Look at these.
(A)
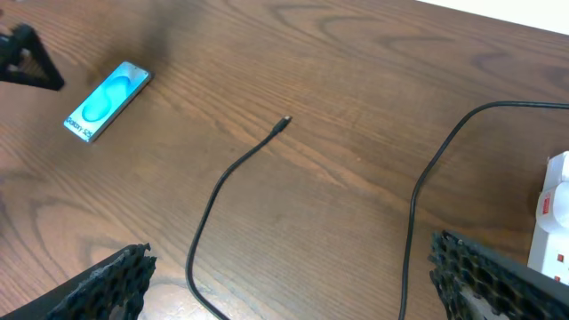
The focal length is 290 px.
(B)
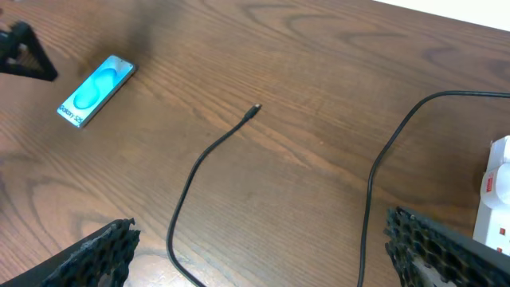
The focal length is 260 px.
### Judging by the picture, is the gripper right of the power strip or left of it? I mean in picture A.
Left.

